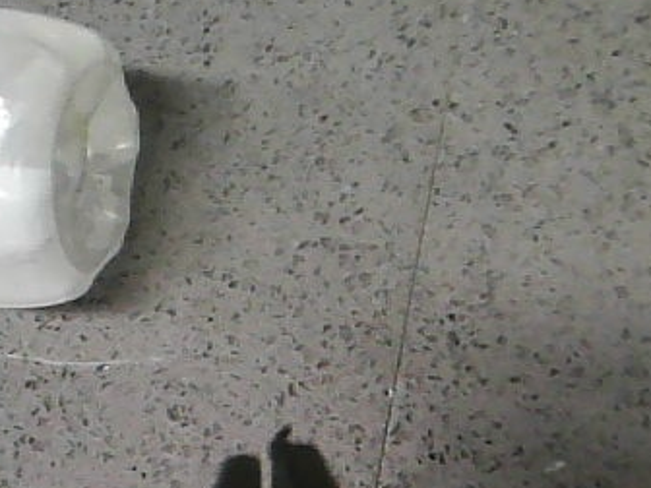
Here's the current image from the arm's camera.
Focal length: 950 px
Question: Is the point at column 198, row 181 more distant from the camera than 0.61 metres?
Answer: no

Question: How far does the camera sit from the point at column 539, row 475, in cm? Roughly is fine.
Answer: 23

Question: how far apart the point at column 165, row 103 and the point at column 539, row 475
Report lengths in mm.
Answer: 145

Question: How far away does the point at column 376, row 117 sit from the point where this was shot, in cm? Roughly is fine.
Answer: 27

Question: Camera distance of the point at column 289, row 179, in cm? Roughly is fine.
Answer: 26

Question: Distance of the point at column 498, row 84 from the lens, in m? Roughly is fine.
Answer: 0.27

